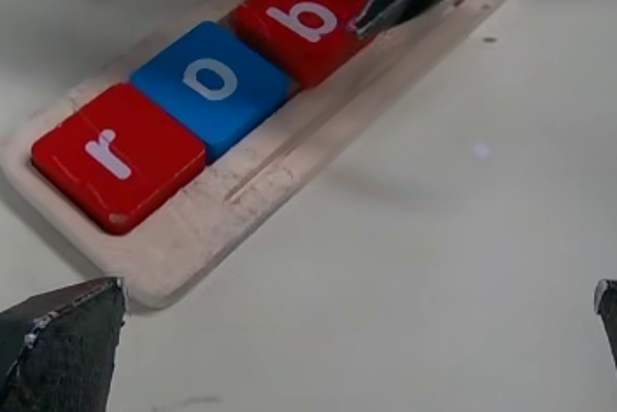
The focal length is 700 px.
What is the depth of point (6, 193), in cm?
16.8
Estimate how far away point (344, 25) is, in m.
0.198
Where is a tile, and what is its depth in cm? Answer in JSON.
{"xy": [118, 158], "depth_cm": 16.9}
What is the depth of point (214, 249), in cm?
16.9
